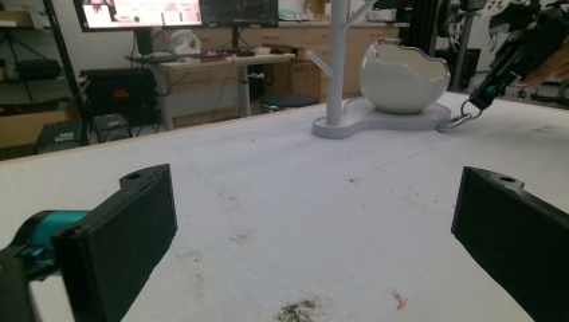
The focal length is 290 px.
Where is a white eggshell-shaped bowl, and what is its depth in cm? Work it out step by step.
Location: (404, 77)
Edge pixels: (361, 62), (439, 97)
Size in the image = √((439 − 361)² + (97 − 62)²) = 85 px
Actual size ≈ 12.6 cm
Distance = focal length × actual size ÷ size in the image = 290 × 12.6 ÷ 85 = 43.0 cm
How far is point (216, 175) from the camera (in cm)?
28.9
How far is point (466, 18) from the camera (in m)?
3.029
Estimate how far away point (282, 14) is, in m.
2.714
